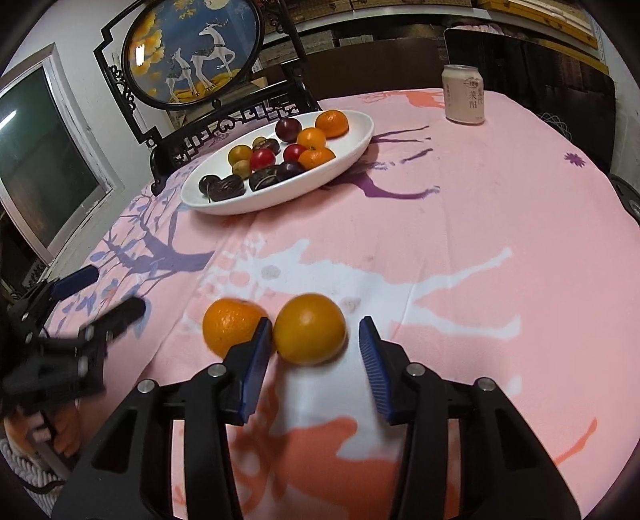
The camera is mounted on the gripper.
(1) how far away is the point at (214, 143) from the camera in this shot
(in meters) Answer in JSON.
Solution: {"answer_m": 0.475}
(2) Could you estimate how far the point at (435, 389) is from the camera, in meters? Answer in JSON.
Solution: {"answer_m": 0.063}
(3) Estimate the distance that separates the point at (435, 389) and the point at (197, 168). (in meters) Answer in JSON.
Solution: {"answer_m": 0.377}
